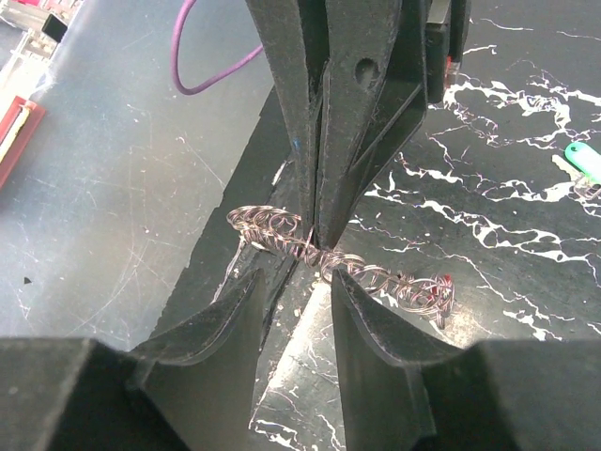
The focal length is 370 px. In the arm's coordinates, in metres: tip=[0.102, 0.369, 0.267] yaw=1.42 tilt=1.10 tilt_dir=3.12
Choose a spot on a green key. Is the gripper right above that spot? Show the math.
Green key: at (580, 154)
Going straight down, the gripper lands at: (354, 298)
Offset right in the picture ≈ 0.223 m
Offset up in the picture ≈ 0.136 m
Picture right, in the arm's axes = (cos(yaw), sin(yaw)) = (cos(1.42), sin(1.42)) = (0.150, 0.989)
Picture up, in the arm's axes = (-sin(yaw), cos(yaw)) = (-0.989, 0.150)
Move = offset right × picture right + offset up × picture up = 0.223 × (0.150, 0.989) + 0.136 × (-0.989, 0.150) = (-0.101, 0.241) m
Goal = tip + move = (0.102, 0.369) + (-0.101, 0.241) = (0.001, 0.610) m
Length of the move = √((-0.101)² + 0.241²) = 0.261 m
Lined up (within 0.02 m)? 0.261 ≥ 0.02, so no
